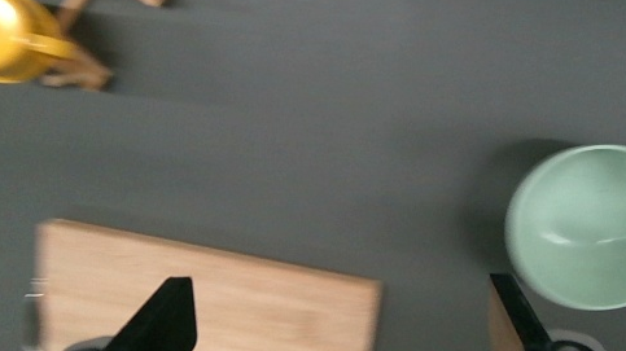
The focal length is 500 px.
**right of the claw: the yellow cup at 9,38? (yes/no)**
no

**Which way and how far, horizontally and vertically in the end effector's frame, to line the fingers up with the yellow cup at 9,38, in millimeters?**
Move the gripper 256 millimeters left and 103 millimeters up.

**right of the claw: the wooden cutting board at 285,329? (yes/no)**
no

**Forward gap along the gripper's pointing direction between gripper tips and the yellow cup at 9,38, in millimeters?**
207 millimeters forward.

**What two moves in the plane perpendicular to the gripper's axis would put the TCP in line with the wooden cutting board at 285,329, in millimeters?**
Shift 74 millimeters left and 164 millimeters down.

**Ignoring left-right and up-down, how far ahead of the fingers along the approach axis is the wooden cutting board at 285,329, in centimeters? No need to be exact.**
Around 29 centimeters forward.

